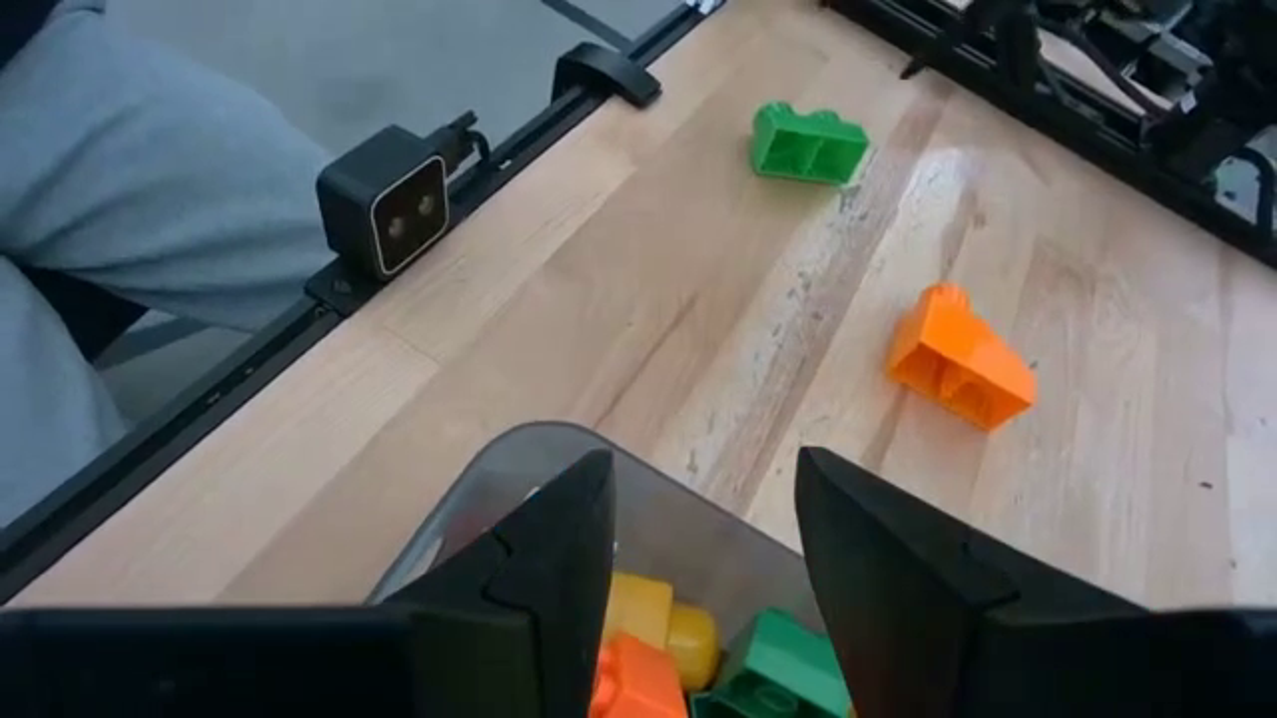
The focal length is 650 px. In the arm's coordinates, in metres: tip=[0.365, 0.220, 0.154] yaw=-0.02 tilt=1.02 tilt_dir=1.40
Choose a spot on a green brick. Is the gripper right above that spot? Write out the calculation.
Green brick: at (809, 148)
Where the gripper would land: (573, 662)
Error right in the picture ≈ 0.116 m
Error up in the picture ≈ 0.281 m
Picture right, in the arm's axes = (cos(yaw), sin(yaw)) = (cos(-0.02), sin(-0.02)) = (1.000, -0.020)
Picture up, in the arm's axes = (-sin(yaw), cos(yaw)) = (0.020, 1.000)
Move = error right * picture right + error up * picture up = 0.116 * (1.000, -0.020) + 0.281 * (0.020, 1.000) = (0.122, 0.279) m
Target = tip + move = (0.365, 0.220) + (0.122, 0.279) = (0.487, 0.499) m
Length of the move = sqrt(0.122^2 + 0.279^2) = 0.305 m
Lined up (within 0.02 m)? 0.305 >= 0.02, so no
